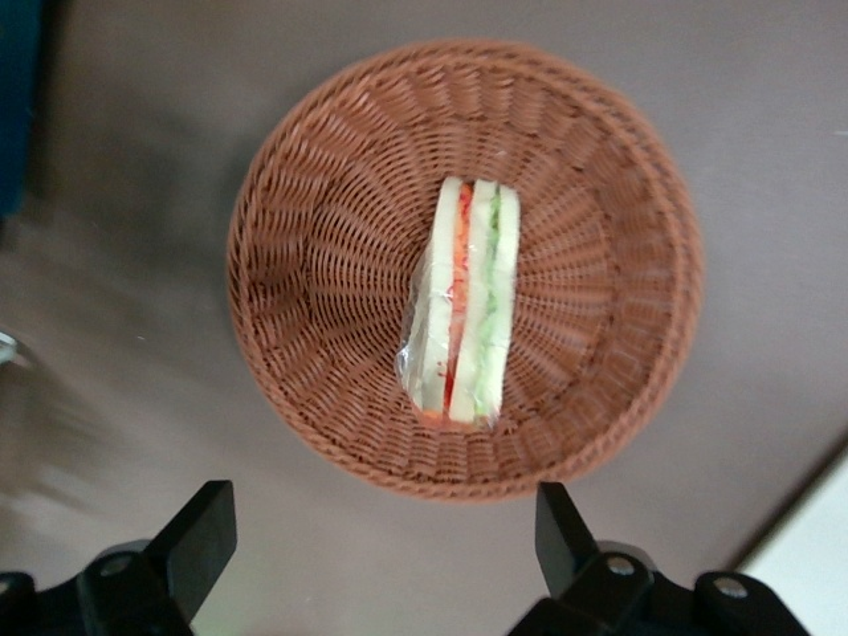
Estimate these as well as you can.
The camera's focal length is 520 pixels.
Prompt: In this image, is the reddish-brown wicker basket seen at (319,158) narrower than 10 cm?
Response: no

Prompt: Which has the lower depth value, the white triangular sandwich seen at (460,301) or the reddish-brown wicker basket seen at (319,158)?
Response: I'd say the white triangular sandwich.

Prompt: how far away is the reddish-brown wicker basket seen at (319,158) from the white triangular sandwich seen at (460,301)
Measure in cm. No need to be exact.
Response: Best guess: 13 cm.

